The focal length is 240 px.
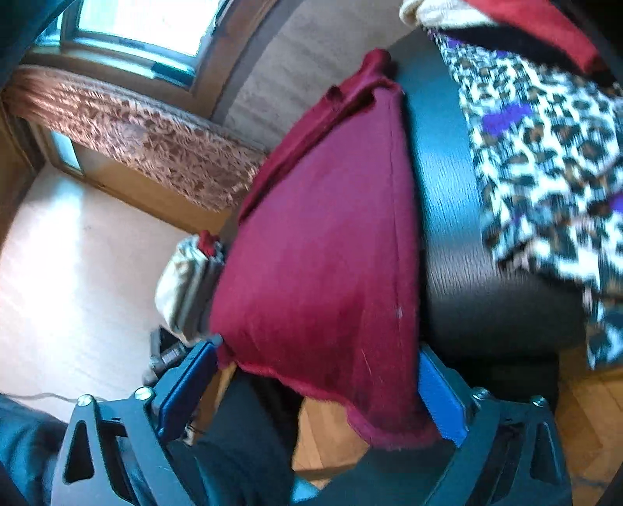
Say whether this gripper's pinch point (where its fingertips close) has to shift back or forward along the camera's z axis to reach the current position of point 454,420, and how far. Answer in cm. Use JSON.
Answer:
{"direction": "back", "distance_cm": 7.1}

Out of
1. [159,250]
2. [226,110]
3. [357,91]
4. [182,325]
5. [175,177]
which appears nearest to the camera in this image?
[357,91]

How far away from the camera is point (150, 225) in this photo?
1723mm

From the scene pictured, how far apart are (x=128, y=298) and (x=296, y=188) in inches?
75.21

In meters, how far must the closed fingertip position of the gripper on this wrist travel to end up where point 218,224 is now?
1.79

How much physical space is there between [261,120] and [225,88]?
19.9 centimetres

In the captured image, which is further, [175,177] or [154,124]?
[175,177]

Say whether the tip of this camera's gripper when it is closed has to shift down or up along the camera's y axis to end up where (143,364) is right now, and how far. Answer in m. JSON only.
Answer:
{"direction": "down", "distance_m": 0.689}

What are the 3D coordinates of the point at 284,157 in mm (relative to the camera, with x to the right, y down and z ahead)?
(-44, -187, 363)

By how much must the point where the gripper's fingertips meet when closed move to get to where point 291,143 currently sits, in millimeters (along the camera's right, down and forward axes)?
(-33, -246, 224)

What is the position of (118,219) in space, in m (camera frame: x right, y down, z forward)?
(-1.647, -0.444, 1.550)

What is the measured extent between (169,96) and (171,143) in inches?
8.81

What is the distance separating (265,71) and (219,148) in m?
0.32

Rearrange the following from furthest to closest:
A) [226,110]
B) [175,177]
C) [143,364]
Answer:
[143,364]
[175,177]
[226,110]

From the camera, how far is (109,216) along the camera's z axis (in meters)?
1.50

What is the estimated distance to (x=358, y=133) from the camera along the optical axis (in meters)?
0.21

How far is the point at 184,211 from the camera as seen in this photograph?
5.294ft

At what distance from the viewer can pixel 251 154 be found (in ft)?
2.52

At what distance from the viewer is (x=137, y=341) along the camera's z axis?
1478 millimetres

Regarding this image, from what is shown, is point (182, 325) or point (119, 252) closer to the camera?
point (182, 325)

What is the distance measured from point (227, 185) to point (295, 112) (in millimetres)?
412

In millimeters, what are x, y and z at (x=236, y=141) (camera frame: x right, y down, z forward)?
(-274, -477, 763)

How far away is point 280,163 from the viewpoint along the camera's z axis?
14.55 inches

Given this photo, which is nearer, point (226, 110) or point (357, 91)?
point (357, 91)

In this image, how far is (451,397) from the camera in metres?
0.06

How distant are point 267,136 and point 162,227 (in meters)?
1.47

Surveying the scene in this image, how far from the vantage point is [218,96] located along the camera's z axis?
2.221ft
